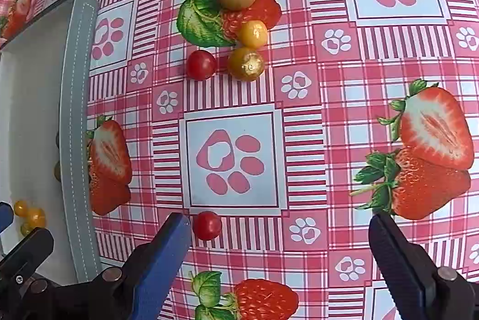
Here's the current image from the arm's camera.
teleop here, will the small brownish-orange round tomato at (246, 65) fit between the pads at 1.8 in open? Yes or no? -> Yes.
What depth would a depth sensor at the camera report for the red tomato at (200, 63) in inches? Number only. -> 7.0
